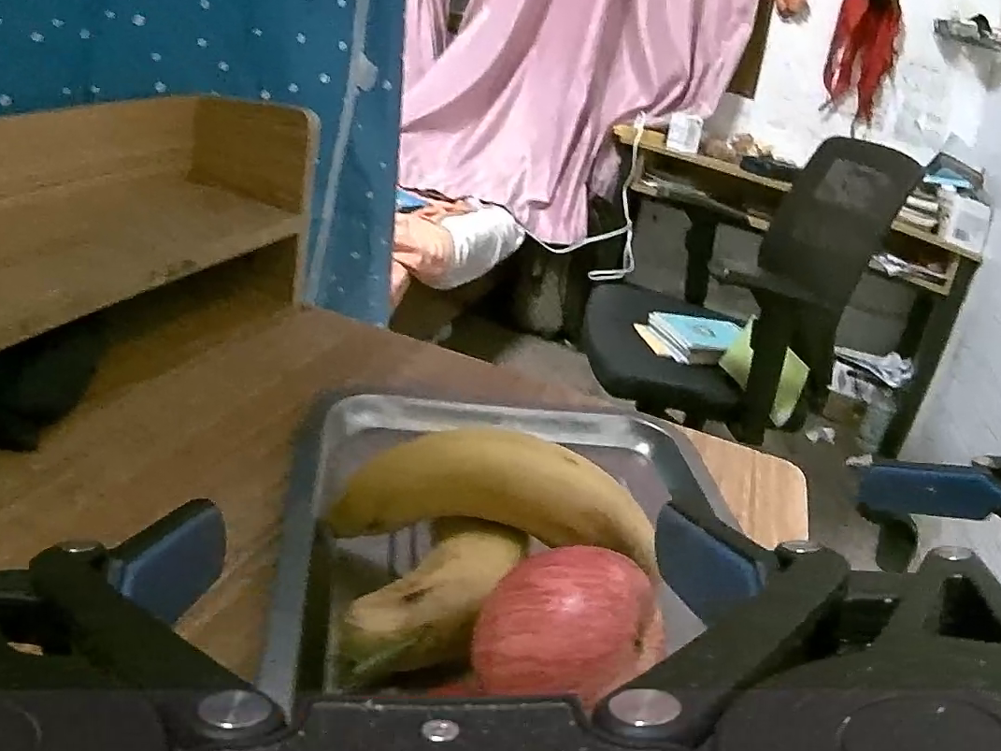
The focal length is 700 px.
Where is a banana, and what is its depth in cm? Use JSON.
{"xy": [507, 477], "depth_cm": 23.8}
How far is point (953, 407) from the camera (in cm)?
158.5
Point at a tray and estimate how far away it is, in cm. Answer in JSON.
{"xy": [321, 570], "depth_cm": 25.2}
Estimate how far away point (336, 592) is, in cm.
25.0
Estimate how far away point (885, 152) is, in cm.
112.6
